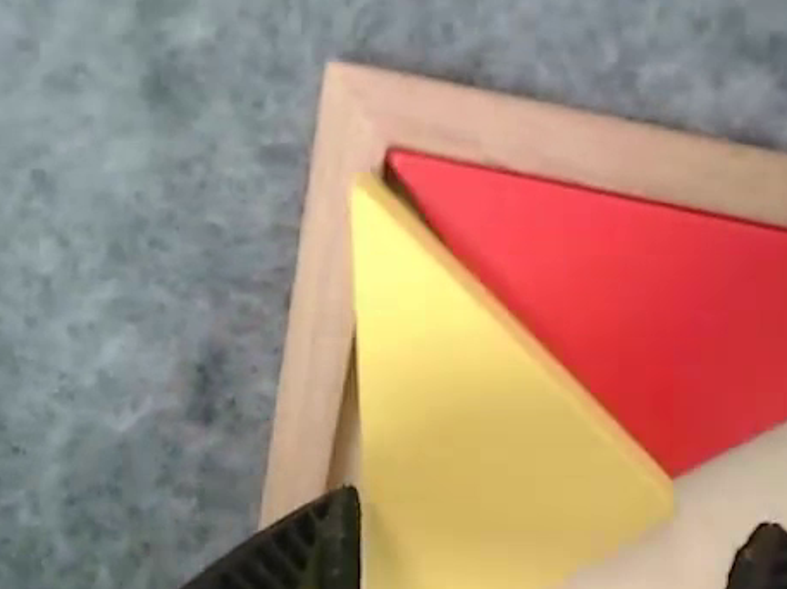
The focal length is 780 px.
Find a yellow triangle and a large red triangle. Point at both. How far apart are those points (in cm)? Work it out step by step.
Yellow triangle: at (503, 483), depth ≈ 13.2 cm
Large red triangle: at (705, 324), depth ≈ 12.6 cm
Gap across the image ≈ 4.1 cm
Depth gap = 13.2 - 12.6 = 0.6 cm
Total distance = √(gap across the image² + depth gap²) = √(4.1² + 0.6²) = 4.1 cm
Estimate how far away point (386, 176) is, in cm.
12.1
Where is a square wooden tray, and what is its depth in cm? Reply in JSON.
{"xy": [376, 109], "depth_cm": 11.6}
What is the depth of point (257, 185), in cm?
12.3
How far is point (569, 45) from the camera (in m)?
0.114
